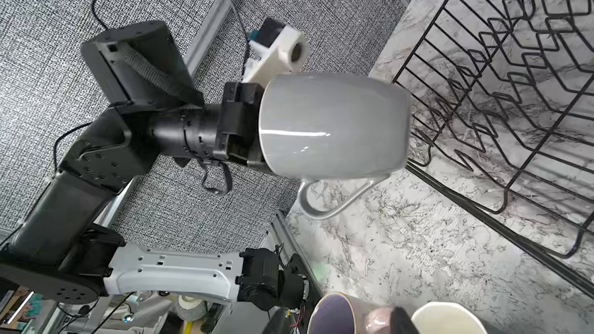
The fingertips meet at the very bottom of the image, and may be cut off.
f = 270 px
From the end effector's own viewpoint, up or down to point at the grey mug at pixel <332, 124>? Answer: Up in the wrist-cam view.
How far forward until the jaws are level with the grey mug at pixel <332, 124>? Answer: Estimated 4.7 inches.
